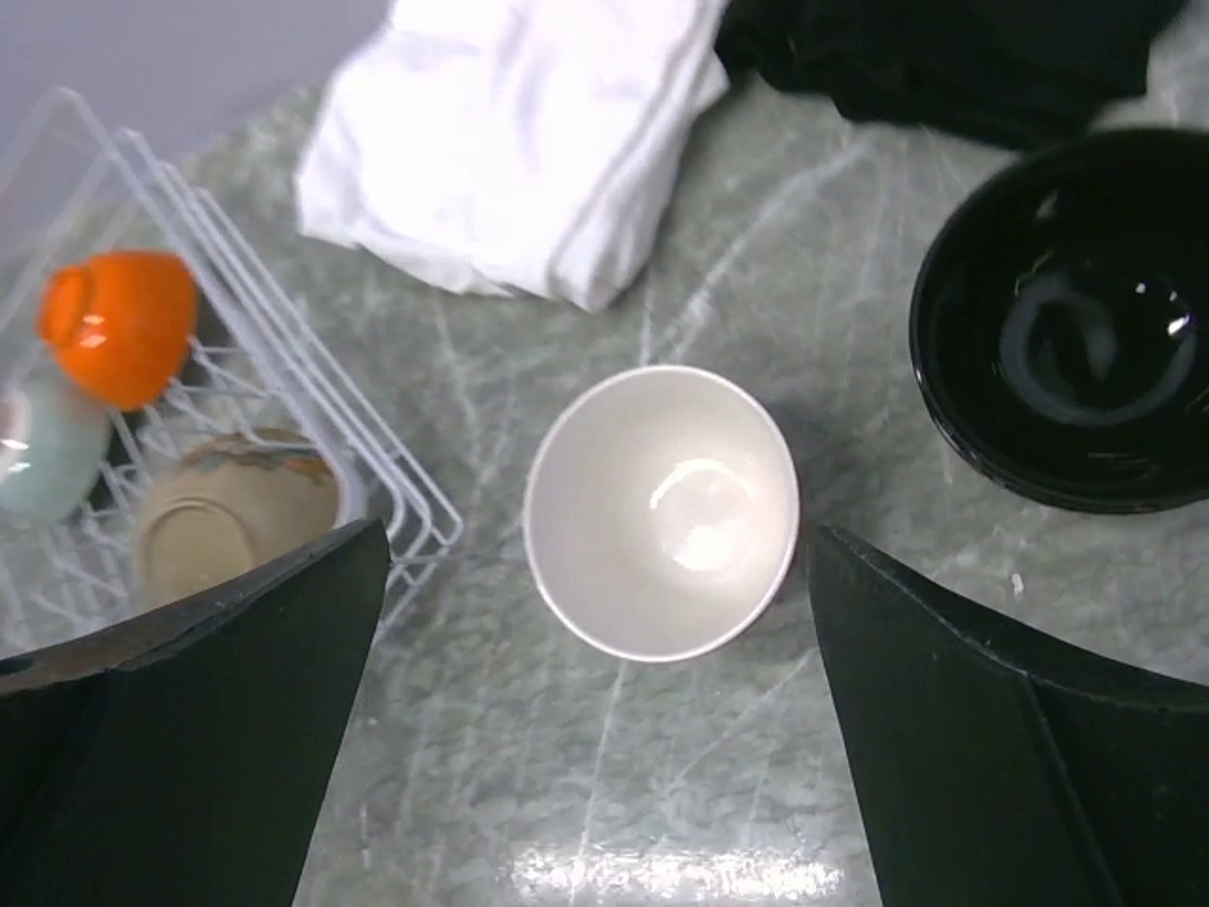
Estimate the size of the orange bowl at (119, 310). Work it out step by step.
Actual size: about 9.5 cm
Edge pixels: (42, 308), (188, 341)
Size in pixels = sqrt((188 - 42)^2 + (341 - 308)^2) = 150 px
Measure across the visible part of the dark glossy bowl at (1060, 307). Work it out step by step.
Actual size: about 10.8 cm
Edge pixels: (1059, 148), (1059, 505)
Size in pixels = 505 - 148 = 357 px
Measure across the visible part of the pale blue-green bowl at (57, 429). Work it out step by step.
Actual size: about 10.1 cm
Edge pixels: (55, 378), (55, 520)
Size in pixels = 520 - 378 = 142 px
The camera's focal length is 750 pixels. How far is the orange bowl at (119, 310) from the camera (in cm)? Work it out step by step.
Depth = focal length * actual size / size in pixels = 750 * 9.5 / 150 = 47.5 cm
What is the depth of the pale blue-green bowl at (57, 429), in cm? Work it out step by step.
Depth = focal length * actual size / size in pixels = 750 * 10.1 / 142 = 53.3 cm
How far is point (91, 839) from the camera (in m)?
0.071
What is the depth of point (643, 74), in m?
0.364
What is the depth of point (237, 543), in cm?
33.3
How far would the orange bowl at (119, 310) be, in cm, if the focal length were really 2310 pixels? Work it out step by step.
Depth = focal length * actual size / size in pixels = 2310 * 9.5 / 150 = 146.3 cm
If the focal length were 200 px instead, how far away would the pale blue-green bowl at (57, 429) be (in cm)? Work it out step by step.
Depth = focal length * actual size / size in pixels = 200 * 10.1 / 142 = 14.2 cm
